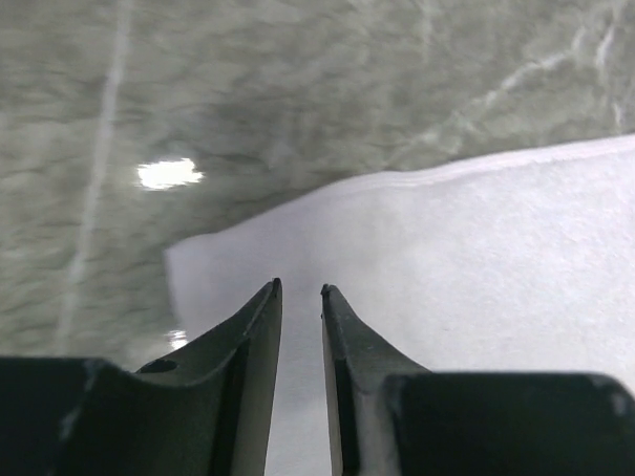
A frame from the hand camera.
[INFO] the spot at pixel (450, 408) range from camera (cm): 3.2
[INFO] the spot at pixel (450, 408) distance from the spot at pixel (48, 264) (cm): 18.3
[INFO] camera-to-spot at pixel (612, 90) distance (cm): 20.8
[INFO] lens-to-spot at pixel (48, 264) distance (cm): 16.8
[INFO] farther from viewpoint the spot at pixel (46, 345) vs the spot at pixel (481, 319): spot at pixel (481, 319)
